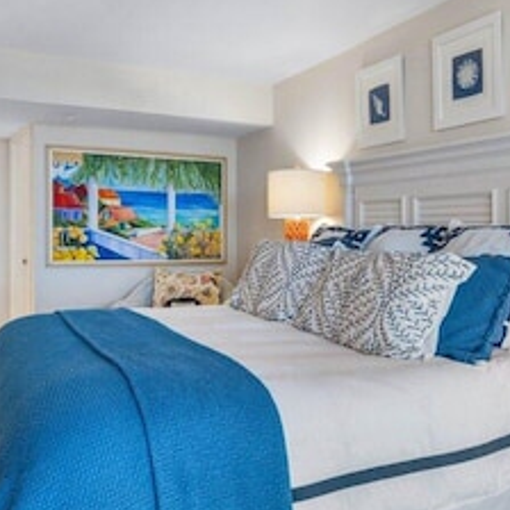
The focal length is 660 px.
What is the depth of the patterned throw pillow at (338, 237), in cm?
325.4
